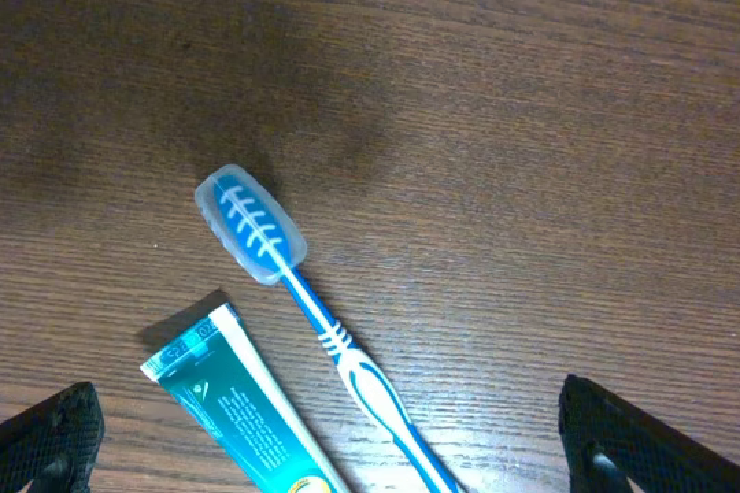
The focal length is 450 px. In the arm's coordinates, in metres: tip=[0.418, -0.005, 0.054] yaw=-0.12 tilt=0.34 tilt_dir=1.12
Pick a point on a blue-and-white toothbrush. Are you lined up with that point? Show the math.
Blue-and-white toothbrush: pixel (255, 230)
Where the gripper would land: (294, 326)
Gap right in the picture: about -0.013 m
Gap up in the picture: about 0.035 m
Picture right, in the arm's axes = (cos(yaw), sin(yaw)) = (cos(-0.12), sin(-0.12)) = (0.993, -0.120)
Picture up, in the arm's axes = (-sin(yaw), cos(yaw)) = (0.120, 0.993)
Move = gap right * picture right + gap up * picture up = -0.013 * (0.993, -0.120) + 0.035 * (0.120, 0.993) = (-0.009, 0.036) m
Goal = tip + move = (0.418, -0.005) + (-0.009, 0.036) = (0.409, 0.031) m
Distance to move = sqrt((-0.009)^2 + 0.036^2) = 0.037 m
Lined up (within 0.02 m)? 0.037 >= 0.02, so no
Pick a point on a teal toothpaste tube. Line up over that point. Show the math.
Teal toothpaste tube: pixel (210, 370)
Where the gripper would land: (294, 326)
Gap right in the picture: about -0.028 m
Gap up in the picture: about -0.012 m
Picture right, in the arm's axes = (cos(yaw), sin(yaw)) = (cos(-0.12), sin(-0.12)) = (0.993, -0.120)
Picture up, in the arm's axes = (-sin(yaw), cos(yaw)) = (0.120, 0.993)
Move = gap right * picture right + gap up * picture up = -0.028 * (0.993, -0.120) + (-0.012) * (0.120, 0.993) = (-0.029, -0.009) m
Goal = tip + move = (0.418, -0.005) + (-0.029, -0.009) = (0.389, -0.014) m
Distance to move = sqrt((-0.029)^2 + (-0.009)^2) = 0.030 m
Lined up before moving (within 0.02 m)? 0.030 >= 0.02, so no
